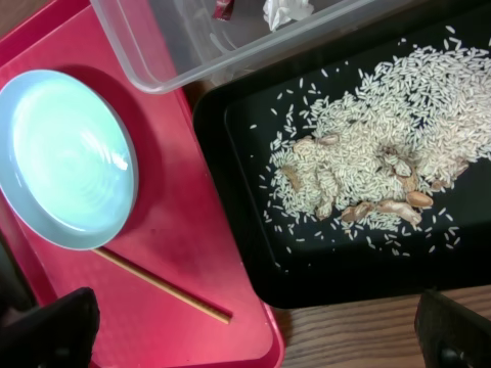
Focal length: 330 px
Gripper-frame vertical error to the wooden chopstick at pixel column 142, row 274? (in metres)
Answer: You'd move 0.169 m down.
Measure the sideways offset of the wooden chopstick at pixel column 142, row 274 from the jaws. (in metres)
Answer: About 0.126 m to the left.
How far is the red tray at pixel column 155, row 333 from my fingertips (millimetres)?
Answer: Looks like 341 mm.
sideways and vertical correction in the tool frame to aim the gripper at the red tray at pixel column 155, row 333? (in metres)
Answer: You'd move 0.118 m to the left and 0.247 m down.
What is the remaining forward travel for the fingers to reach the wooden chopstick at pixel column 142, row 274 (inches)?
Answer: About 8.4 in along the axis.
